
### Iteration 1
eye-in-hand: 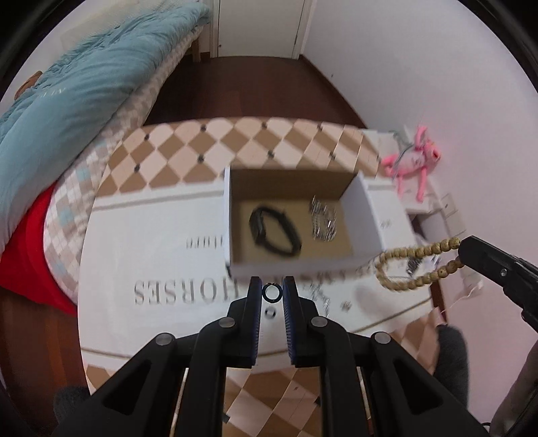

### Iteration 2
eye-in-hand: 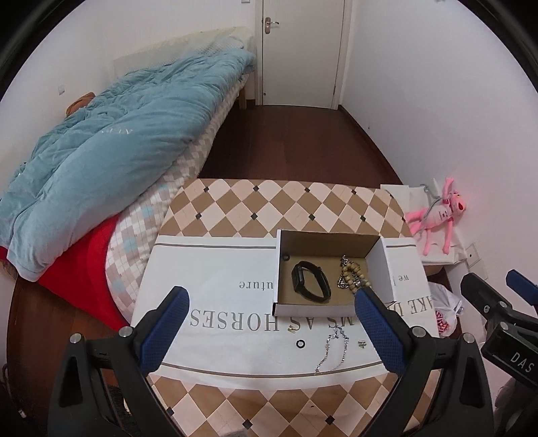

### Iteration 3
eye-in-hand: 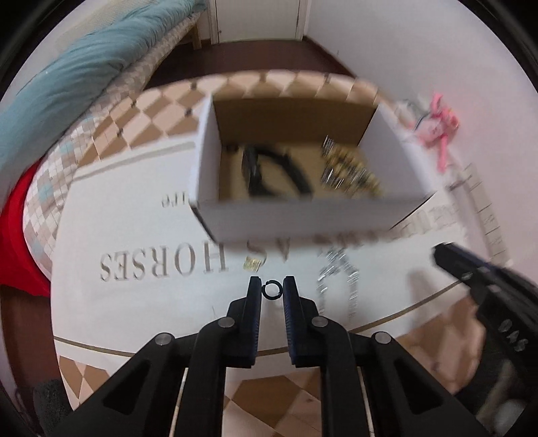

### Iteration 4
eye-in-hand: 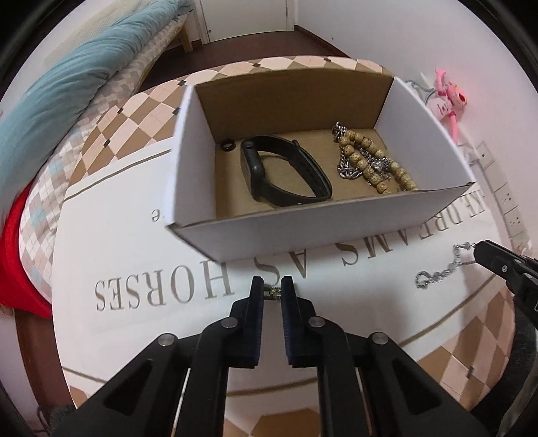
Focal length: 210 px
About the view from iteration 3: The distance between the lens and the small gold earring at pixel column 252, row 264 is 173mm.
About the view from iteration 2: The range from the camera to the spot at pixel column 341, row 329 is 288mm.
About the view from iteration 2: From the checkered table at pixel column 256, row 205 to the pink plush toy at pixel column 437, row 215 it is 790mm.
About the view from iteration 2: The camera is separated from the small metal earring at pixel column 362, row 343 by 272mm.
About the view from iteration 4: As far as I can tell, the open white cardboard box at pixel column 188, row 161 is 107mm from the camera.
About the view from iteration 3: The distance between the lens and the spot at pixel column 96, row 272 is 158mm.
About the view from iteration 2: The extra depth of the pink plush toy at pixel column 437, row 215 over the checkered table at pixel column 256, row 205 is 231mm.
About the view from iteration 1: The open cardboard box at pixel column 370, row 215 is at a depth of 242mm.
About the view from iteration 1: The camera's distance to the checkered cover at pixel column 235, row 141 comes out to 350mm.
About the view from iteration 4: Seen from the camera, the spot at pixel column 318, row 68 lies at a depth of 123mm.
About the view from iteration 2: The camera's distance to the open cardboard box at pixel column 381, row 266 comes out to 301mm.
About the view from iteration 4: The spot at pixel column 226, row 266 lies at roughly 144mm from the camera.
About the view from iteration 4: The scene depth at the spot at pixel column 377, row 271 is 137mm.
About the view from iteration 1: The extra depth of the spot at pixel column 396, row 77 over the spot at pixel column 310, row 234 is 413mm.
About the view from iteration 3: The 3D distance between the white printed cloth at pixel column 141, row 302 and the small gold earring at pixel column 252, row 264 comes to 111mm.
